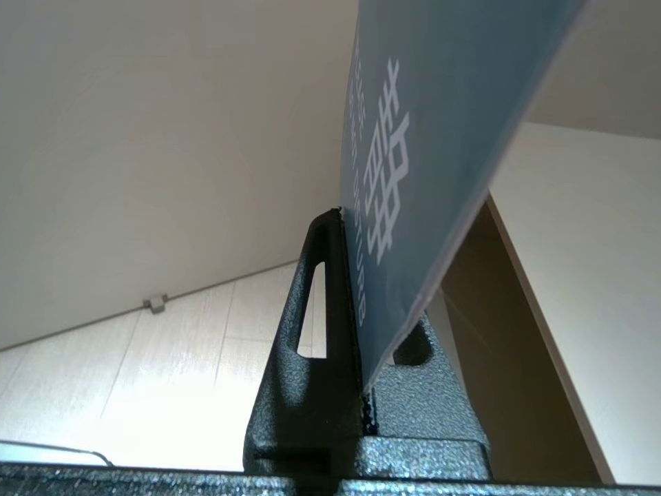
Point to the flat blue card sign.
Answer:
[431,123]

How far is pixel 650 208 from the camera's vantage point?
752 mm

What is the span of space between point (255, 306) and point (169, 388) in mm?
251

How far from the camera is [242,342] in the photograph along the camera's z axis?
92.7cm

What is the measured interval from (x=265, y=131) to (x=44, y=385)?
638 mm

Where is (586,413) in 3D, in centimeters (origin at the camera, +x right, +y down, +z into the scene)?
(26.7, 17.3, 47.8)

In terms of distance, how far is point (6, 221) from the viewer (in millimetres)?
670

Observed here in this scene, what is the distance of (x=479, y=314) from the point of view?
3.256 ft

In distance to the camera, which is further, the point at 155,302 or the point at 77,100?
the point at 155,302

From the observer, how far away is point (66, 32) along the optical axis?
554 millimetres

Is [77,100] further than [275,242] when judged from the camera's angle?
No

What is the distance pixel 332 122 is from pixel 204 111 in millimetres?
261

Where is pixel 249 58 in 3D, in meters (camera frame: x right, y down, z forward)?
(-0.130, -0.303, 0.704)

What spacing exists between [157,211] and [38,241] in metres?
0.201

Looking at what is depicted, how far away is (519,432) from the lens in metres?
0.834

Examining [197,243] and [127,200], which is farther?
[197,243]

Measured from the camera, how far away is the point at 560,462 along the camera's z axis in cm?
80.7

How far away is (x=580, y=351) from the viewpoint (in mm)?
532
